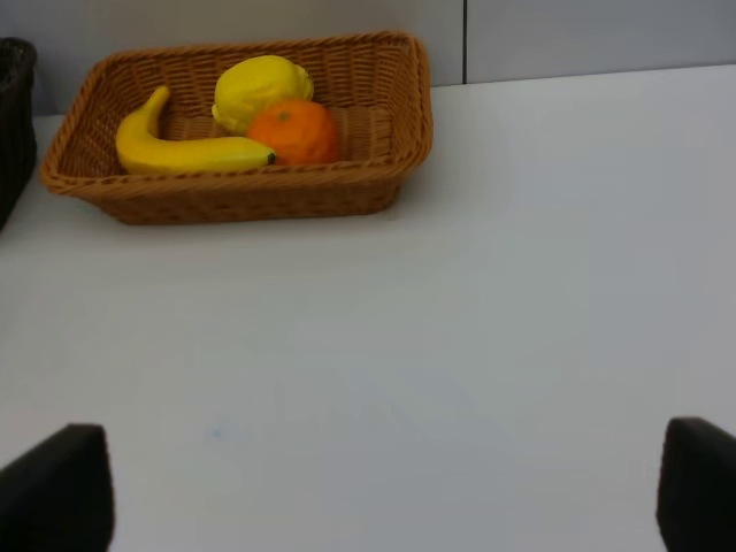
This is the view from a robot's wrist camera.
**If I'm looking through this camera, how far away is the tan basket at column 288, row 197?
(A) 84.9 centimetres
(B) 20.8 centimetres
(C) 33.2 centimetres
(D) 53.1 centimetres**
D

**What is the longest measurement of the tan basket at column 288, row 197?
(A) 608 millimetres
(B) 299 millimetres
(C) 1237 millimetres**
B

